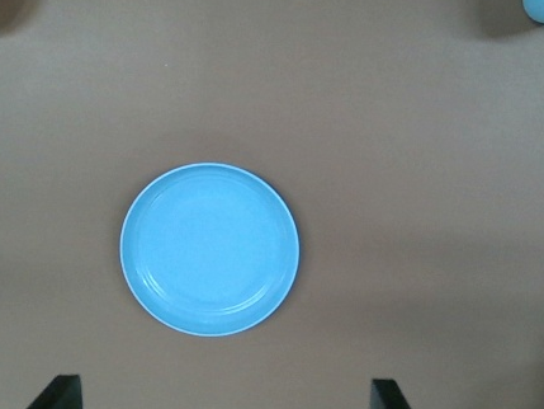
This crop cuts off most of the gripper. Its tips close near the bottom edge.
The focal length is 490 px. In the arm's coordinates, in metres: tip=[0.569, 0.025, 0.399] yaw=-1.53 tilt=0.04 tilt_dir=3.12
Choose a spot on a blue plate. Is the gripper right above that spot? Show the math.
Blue plate: at (211, 249)
Going straight down, the gripper lands at: (251, 210)
Error right in the picture: about -0.046 m
Error up in the picture: about -0.045 m
Picture right, in the arm's axes = (cos(yaw), sin(yaw)) = (cos(-1.53), sin(-1.53)) = (0.041, -0.999)
Picture up, in the arm's axes = (-sin(yaw), cos(yaw)) = (0.999, 0.041)
Move = error right * picture right + error up * picture up = -0.046 * (0.041, -0.999) + (-0.045) * (0.999, 0.041) = (-0.047, 0.044) m
Goal = tip + move = (0.569, 0.025) + (-0.047, 0.044) = (0.522, 0.069) m
Distance to move = sqrt((-0.047)^2 + 0.044^2) = 0.064 m
Lined up (within 0.02 m)? 0.064 >= 0.02, so no
